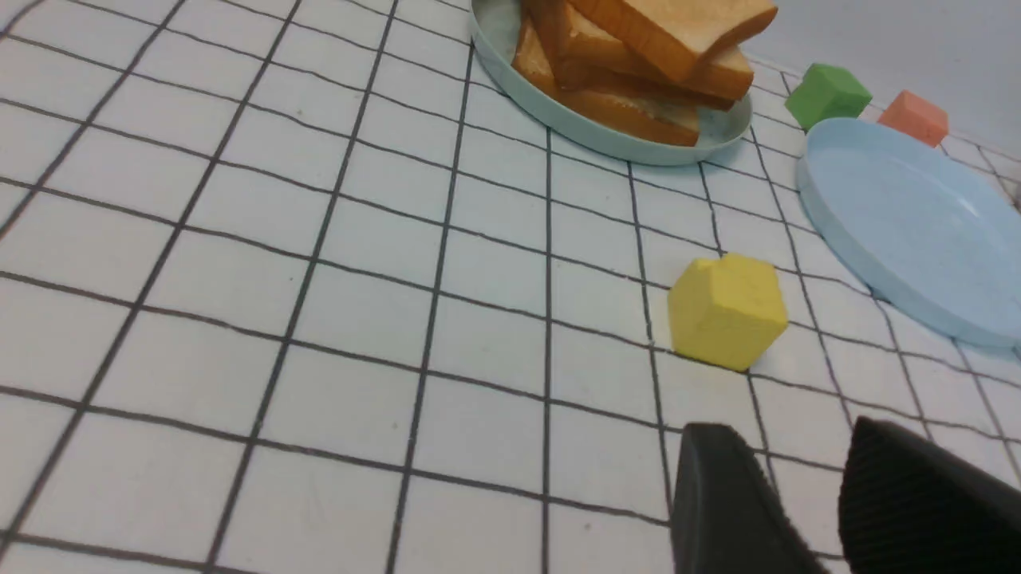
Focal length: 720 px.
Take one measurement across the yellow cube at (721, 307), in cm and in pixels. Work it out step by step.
Real size ≈ 5.5 cm
Endpoints: (668, 293), (786, 325)
Apparent size = √((786 − 668)² + (325 − 293)²) = 122 px
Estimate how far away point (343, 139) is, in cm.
32.9
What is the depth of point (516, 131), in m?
0.41
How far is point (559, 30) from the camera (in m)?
0.38
